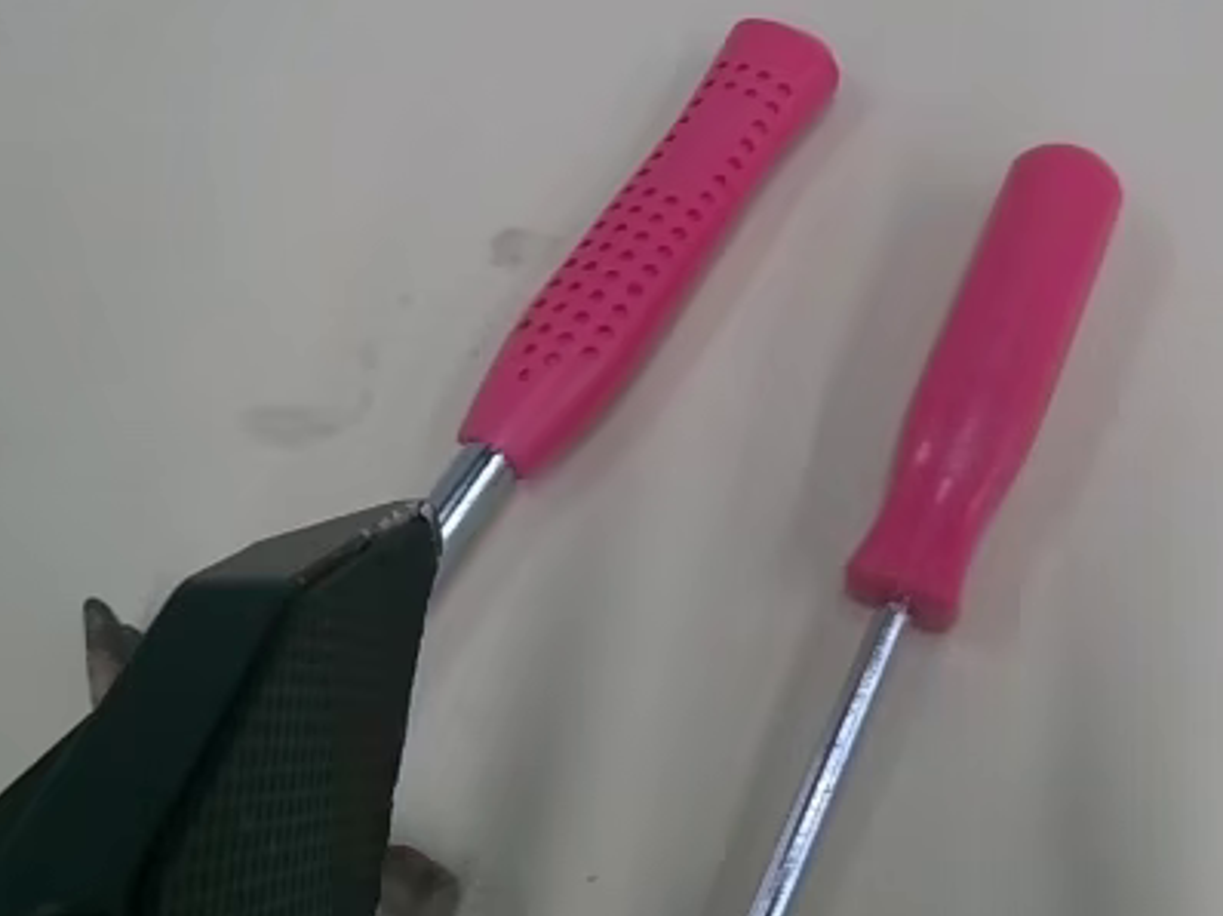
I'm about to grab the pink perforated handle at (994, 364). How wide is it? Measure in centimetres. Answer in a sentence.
The span of the pink perforated handle at (994, 364) from edge to edge is 1.9 cm.

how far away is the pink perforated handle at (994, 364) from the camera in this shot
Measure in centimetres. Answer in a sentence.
The pink perforated handle at (994, 364) has a depth from the camera of 18.4 cm.

